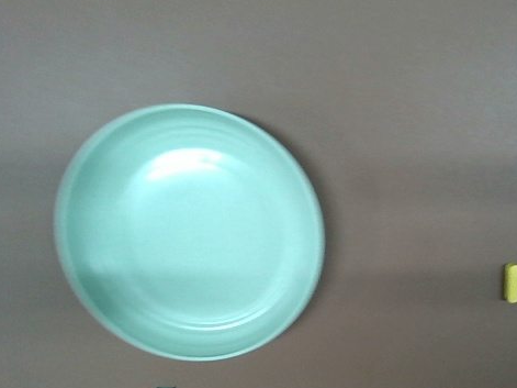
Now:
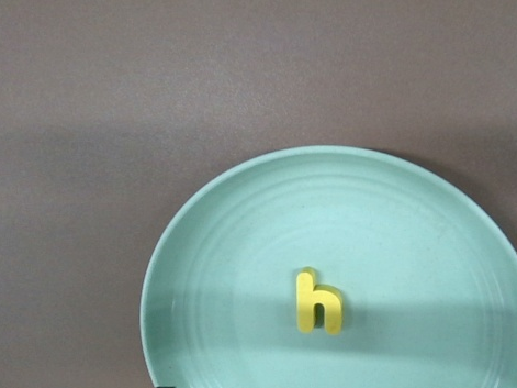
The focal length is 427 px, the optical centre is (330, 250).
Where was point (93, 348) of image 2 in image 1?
[18, 264]
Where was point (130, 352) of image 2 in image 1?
[48, 264]
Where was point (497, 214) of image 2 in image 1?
[298, 153]
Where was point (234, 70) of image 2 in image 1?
[122, 58]
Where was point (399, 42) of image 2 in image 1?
[229, 44]
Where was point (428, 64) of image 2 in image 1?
[248, 58]
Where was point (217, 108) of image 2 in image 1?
[111, 82]
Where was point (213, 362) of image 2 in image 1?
[113, 264]
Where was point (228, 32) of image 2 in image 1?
[117, 32]
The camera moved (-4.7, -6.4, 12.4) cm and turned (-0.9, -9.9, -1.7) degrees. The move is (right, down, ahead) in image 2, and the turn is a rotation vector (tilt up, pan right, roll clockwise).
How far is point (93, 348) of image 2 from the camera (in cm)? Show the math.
Same point in image 1: (18, 264)
Lens distortion: small
Corrected for the turn = (18, 264) rotated by (0.9, 9.9, 1.7) degrees = (119, 249)
Shift in y = 249 - 348 = -99 px
Pixels from centre = 249 - 250 = -1 px
Depth = (focal length * move down - pixels from centre * move ahead) / shift = (427 * (-6.4) - (-1) * 12.4) / (-99) = (-2732.8 - (-12.4)) / (-99) = -2720.4 / (-99) = 27.5 cm
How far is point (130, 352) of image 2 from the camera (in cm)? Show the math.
Same point in image 1: (48, 264)
Lens distortion: small
Corrected for the turn = (48, 264) rotated by (0.9, 9.9, 1.7) degrees = (144, 250)
Shift in y = 250 - 352 = -102 px
Pixels from centre = 250 - 250 = 0 px
Depth = (focal length * move down - pixels from centre * move ahead) / shift = (427 * (-6.4) - 0 * 12.4) / (-102) = (-2732.8 - 0) / (-102) = -2732.8 / (-102) = 26.8 cm
